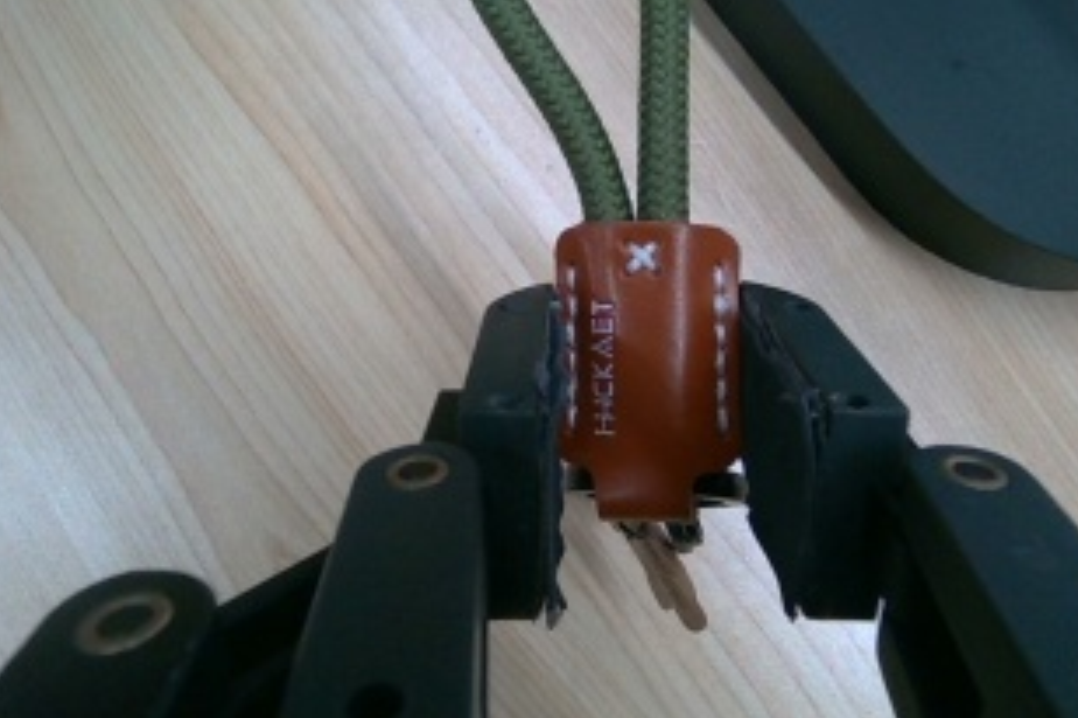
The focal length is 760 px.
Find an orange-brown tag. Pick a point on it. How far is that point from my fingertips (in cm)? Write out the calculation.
Where the fingertips would meet: at (643, 348), depth ~ 11.2 cm
Orange-brown tag: at (649, 274), depth ~ 9.3 cm
Ahead = object depth - fingertip depth = 9.3 - 11.2 = -1.9 cm
Right of the fingertips ~ -0.1 cm
Down from the fingertips ~ -1.0 cm
Total distance = sqrt(ahead**2 + right**2 + down**2) = sqrt((-1.9)**2 + (-0.1)**2 + (-1.0)**2) = 2.1 cm
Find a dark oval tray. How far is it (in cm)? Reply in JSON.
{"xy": [1041, 47], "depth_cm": 22.9}
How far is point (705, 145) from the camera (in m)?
0.218
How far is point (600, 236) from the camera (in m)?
0.094
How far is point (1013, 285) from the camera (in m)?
0.215
